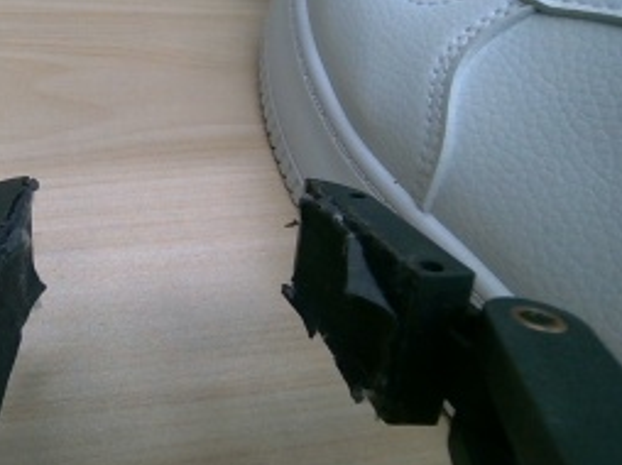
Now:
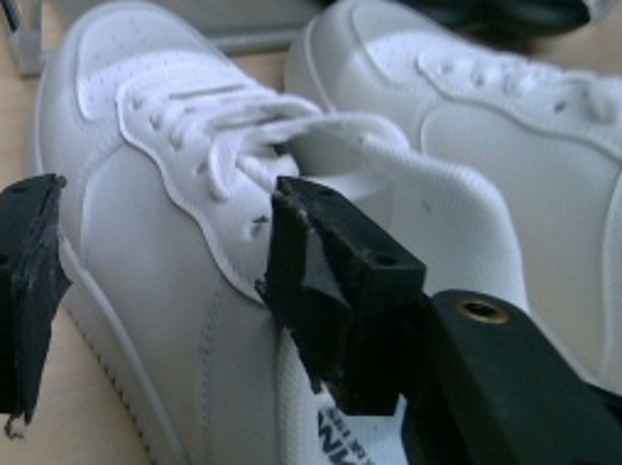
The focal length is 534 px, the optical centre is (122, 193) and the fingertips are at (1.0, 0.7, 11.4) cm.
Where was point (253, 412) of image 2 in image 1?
out of view
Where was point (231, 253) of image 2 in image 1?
out of view
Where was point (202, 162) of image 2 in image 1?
out of view
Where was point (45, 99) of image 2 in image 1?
out of view
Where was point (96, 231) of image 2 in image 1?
[475, 147]
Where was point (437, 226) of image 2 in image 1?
out of view
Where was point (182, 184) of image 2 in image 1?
out of view
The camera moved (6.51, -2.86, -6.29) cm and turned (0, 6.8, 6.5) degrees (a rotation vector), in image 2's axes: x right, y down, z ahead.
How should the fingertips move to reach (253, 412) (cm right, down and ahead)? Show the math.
In image 1: out of view, so can't triangulate
Depth by eye: about 12.2 cm
Right of the camera = (x - centre x) * depth / focal length = (253 - 122) * 12.2 / 534 = 3.0 cm
Down from the camera = (y - centre y) * depth / focal length = (412 - 193) * 12.2 / 534 = 5.0 cm
From the fingertips = (right, down, depth) - fingertips = (3.0, 5.0, 12.2) - (1.0, 0.7, 11.4) = (2.0, 4.3, 0.8) cm
Between the fingers? no
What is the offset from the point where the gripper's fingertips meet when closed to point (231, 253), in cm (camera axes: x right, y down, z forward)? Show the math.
In image 1: out of view, so can't triangulate
Depth by eye: about 12.3 cm
Right of the camera = (x - centre x) * depth / focal length = (231 - 122) * 12.3 / 534 = 2.5 cm
Down from the camera = (y - centre y) * depth / focal length = (253 - 193) * 12.3 / 534 = 1.4 cm
From the fingertips = (right, down, depth) - fingertips = (2.5, 1.4, 12.3) - (1.0, 0.7, 11.4) = (1.5, 0.7, 0.9) cm
Between the fingers? maybe
